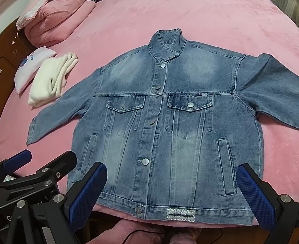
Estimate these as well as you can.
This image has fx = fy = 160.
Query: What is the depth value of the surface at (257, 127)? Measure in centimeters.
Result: Around 36.9 centimeters.
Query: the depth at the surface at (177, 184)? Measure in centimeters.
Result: Around 39.5 centimeters.
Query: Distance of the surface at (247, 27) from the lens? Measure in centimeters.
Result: Around 53.9 centimeters.
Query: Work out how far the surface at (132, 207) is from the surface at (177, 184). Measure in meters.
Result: Around 0.158 meters.
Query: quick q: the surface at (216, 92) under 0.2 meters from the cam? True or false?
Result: False.
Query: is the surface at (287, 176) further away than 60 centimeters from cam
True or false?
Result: False.
